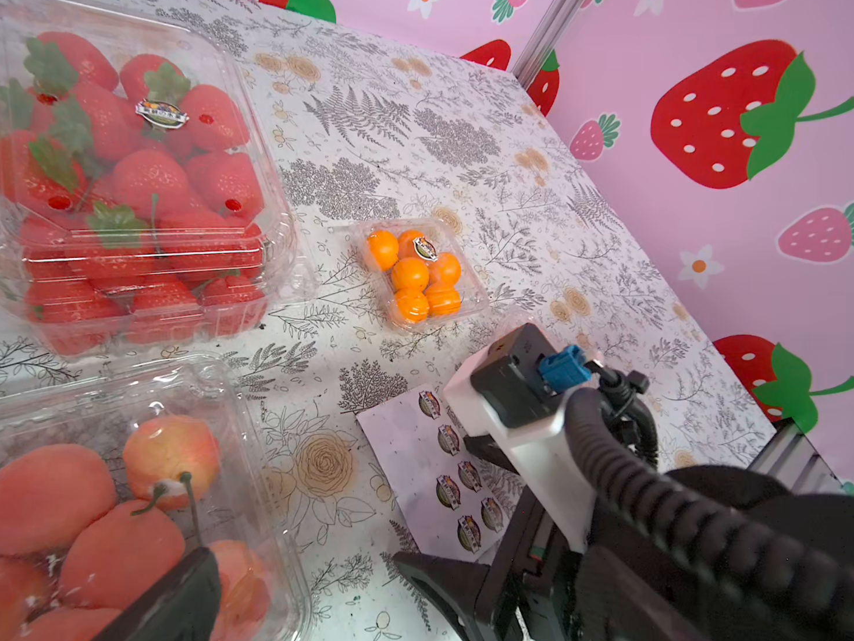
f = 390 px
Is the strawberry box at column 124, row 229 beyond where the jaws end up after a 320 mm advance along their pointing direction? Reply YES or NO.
NO
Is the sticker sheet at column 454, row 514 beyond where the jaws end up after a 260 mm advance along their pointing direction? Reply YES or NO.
NO
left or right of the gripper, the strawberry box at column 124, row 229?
Easy: left.
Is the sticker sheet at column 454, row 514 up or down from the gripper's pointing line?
Move the gripper down.
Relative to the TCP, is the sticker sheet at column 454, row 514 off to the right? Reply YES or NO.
YES
